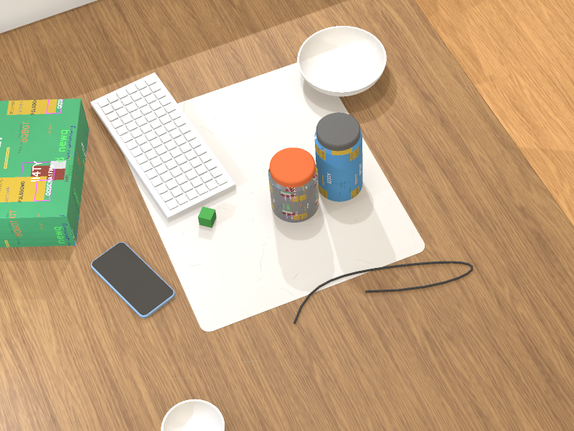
**Depth of the phone near <133, 279> from the viewer? Use feet. Tell me briefly.**
Approximately 7.2 ft.

**From this vantage point, how far off is the keyboard near <163, 146>? Use feet. Tell me briefly.**
Around 7.7 ft.

**How far is the point at <426, 2> away from the point at <463, 154>? Use feet. Tell me briefly.**
Looks like 4.3 ft.

**Length of the straight line joining the keyboard near <163, 146> and the jar near <339, 156>? Use feet. Tell me briefly.**
Around 1.1 ft.

**What's the straight distance from the point at <159, 97> over to the phone near <133, 279>? Use feet. Tell me briefly.**
About 1.3 ft, straight-line.

**Estimate the distance between the camera and the point at <159, 97>. Use feet. Tell me briefly.**
Approximately 7.9 ft.

**Camera distance of the jar near <339, 156>? Use feet. Tell me briefly.**
Around 7.2 ft.

**how far the point at <528, 137> from the point at <52, 200>
Use feet. Answer in a sentence.**
I'd say 4.7 ft.

